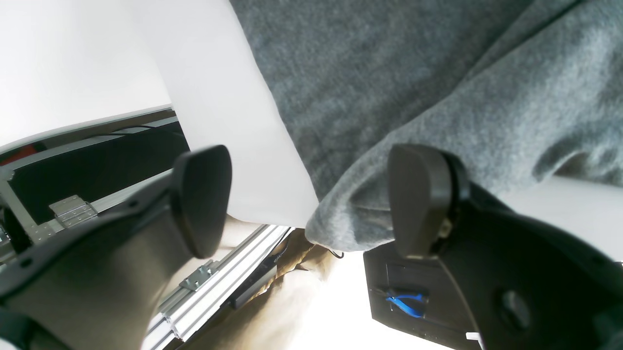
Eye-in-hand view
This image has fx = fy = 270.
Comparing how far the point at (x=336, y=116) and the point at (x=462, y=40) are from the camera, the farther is the point at (x=336, y=116).
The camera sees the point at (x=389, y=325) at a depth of 68.1 cm.
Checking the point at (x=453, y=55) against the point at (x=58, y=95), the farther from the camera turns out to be the point at (x=58, y=95).
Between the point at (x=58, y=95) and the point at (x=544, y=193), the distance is 53.5 cm.
